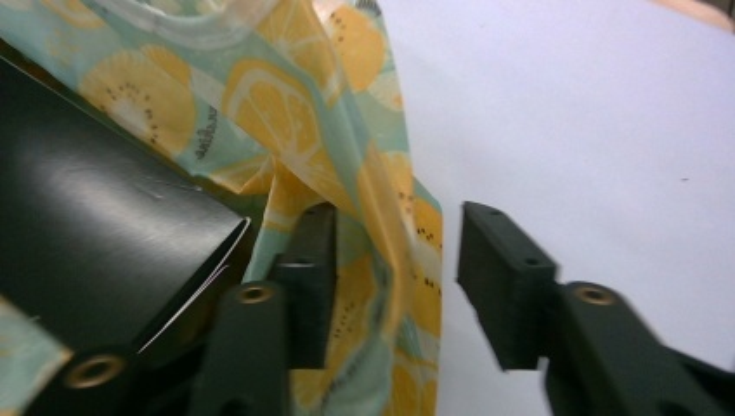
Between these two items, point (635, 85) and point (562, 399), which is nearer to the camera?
point (562, 399)

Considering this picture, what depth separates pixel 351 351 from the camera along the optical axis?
8.9 centimetres

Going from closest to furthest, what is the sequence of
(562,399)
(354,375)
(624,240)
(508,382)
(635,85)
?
(562,399) < (354,375) < (508,382) < (624,240) < (635,85)

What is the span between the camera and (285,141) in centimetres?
8.7

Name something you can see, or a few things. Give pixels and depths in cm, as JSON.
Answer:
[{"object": "bag", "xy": [286, 104], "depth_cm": 8.3}]

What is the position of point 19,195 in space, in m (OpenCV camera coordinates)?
(-0.089, -0.003, 0.096)

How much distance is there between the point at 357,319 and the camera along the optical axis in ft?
0.300

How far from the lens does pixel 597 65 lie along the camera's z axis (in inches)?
9.27

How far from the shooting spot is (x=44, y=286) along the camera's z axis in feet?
0.287

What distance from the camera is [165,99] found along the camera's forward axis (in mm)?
113

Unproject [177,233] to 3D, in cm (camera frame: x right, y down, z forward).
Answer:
(-4.9, 0.7, 9.7)

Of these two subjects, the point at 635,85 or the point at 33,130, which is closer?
the point at 33,130

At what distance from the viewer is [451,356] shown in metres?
0.145

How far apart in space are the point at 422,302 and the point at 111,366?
7.6 cm

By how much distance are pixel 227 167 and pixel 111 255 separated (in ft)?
0.141

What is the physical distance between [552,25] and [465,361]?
0.741 feet

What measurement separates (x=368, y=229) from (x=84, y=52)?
0.108 m

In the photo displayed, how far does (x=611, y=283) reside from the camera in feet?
0.545
